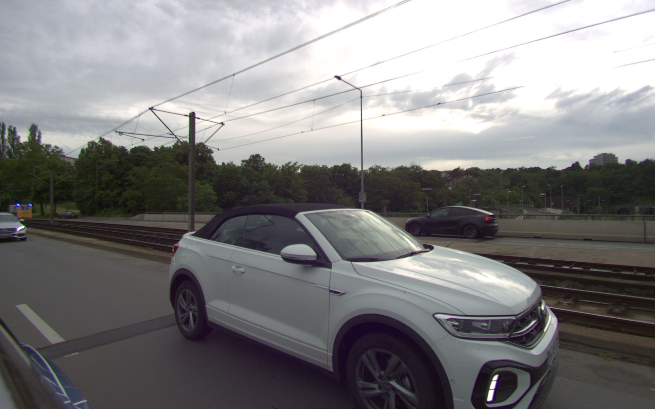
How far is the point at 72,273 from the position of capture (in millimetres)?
8139

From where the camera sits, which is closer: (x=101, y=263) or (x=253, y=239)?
(x=253, y=239)

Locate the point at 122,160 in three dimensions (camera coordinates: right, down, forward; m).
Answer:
(-39.76, -8.41, 67.91)

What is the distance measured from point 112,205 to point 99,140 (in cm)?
1396

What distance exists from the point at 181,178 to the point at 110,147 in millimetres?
16823

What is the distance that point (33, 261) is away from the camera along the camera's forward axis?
10470 mm

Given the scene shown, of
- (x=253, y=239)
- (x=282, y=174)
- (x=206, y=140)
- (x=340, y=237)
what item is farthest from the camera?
(x=282, y=174)

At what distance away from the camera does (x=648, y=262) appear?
868 centimetres

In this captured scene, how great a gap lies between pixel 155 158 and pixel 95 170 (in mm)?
10909

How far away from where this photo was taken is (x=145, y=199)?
179ft

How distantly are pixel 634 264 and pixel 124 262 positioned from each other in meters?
13.7

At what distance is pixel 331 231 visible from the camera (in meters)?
4.43

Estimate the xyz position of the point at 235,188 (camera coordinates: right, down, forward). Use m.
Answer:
(-15.07, -2.44, 58.79)

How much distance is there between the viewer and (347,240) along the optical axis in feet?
13.6

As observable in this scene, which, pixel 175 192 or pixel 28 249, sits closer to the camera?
pixel 28 249

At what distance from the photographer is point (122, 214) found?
63.2 metres

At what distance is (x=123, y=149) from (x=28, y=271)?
242 ft

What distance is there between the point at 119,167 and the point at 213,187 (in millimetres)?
23056

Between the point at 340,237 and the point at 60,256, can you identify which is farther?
the point at 60,256

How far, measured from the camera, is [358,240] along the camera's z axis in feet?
13.8

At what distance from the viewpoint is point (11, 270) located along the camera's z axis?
8798mm

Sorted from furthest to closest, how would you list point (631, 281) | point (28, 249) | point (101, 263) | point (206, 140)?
point (206, 140)
point (28, 249)
point (101, 263)
point (631, 281)

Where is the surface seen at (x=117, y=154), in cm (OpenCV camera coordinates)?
(-4045, -929, 6720)
